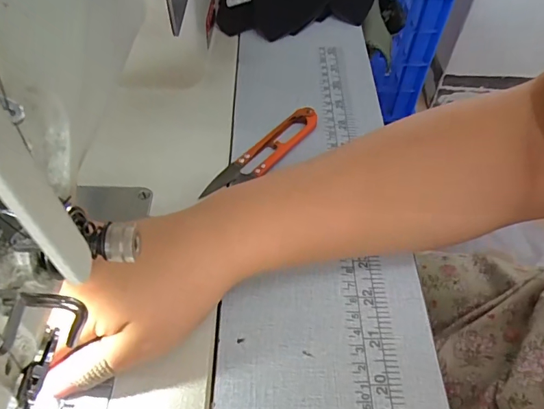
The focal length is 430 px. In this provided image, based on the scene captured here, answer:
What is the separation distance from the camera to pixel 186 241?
0.726 ft

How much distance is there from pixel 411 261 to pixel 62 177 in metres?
0.214

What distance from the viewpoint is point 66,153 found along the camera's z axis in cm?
14.4

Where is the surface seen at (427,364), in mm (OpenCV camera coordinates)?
(88, 90, 242)

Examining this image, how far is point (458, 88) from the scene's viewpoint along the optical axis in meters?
1.457

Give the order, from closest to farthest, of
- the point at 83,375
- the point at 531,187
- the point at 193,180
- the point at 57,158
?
the point at 57,158, the point at 83,375, the point at 531,187, the point at 193,180

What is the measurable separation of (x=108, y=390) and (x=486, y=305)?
360 millimetres

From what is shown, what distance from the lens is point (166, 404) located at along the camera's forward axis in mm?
225

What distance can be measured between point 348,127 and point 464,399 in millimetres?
280

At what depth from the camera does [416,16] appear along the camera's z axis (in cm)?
72.9

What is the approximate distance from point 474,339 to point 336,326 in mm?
224

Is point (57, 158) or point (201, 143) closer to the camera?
point (57, 158)

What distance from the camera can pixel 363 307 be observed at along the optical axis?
26.1 cm

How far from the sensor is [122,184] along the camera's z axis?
0.311m

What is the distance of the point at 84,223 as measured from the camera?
0.472ft

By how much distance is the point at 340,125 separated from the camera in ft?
1.165

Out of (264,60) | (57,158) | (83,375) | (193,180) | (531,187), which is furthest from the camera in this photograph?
(264,60)

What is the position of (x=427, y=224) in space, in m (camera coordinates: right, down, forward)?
(0.089, 0.011, 0.246)

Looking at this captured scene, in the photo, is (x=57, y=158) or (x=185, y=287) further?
(x=185, y=287)

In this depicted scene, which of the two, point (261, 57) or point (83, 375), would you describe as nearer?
point (83, 375)

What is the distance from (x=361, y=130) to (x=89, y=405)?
0.268 metres

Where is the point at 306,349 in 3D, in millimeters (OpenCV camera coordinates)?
(20, 82, 244)

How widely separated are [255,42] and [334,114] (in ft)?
0.385
